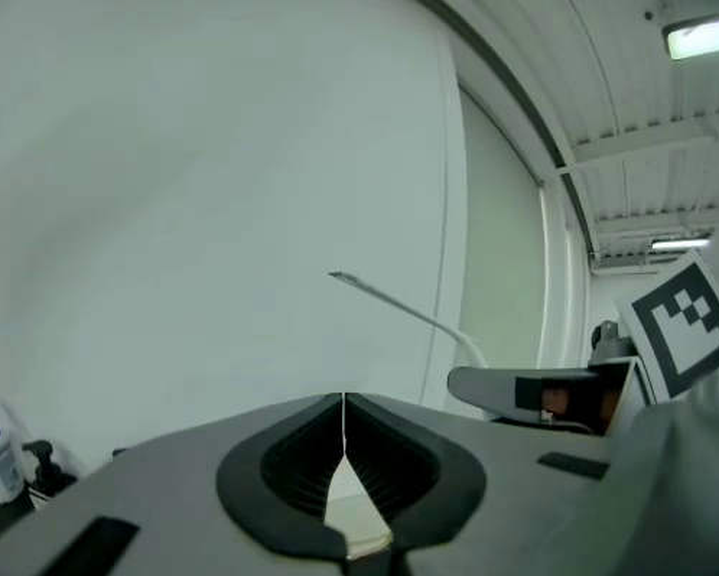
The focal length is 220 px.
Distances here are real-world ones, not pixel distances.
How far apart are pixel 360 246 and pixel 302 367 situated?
226mm

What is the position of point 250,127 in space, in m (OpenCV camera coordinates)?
(-0.172, -0.260, 0.278)

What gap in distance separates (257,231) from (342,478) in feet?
1.579

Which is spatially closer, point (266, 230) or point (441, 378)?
point (266, 230)

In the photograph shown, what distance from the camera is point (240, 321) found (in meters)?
0.278

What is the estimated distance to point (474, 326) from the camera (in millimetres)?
853

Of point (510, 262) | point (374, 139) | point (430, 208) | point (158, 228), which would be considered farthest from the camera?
point (510, 262)

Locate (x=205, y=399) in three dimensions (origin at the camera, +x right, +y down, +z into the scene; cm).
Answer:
(-21.6, 15.9, 24.6)

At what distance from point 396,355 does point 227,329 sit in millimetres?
305

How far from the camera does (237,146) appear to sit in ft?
0.887

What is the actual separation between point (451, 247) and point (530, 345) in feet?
4.468

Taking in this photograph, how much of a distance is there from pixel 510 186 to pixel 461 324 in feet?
3.494

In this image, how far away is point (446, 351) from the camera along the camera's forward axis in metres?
0.488

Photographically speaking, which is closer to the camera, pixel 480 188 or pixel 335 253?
pixel 335 253

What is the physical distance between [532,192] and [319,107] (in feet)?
6.475

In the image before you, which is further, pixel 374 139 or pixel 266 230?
pixel 374 139

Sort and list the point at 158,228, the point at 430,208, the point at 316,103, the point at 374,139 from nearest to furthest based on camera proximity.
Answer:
the point at 158,228, the point at 316,103, the point at 374,139, the point at 430,208

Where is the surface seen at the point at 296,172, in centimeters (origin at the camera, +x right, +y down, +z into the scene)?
(-10.0, -18.9, 32.0)

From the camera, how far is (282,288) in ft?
1.016

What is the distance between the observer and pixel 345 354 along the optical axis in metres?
0.362

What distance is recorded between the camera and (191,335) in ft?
0.794

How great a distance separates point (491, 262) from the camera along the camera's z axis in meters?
0.957

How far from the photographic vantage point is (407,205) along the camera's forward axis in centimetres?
44.1
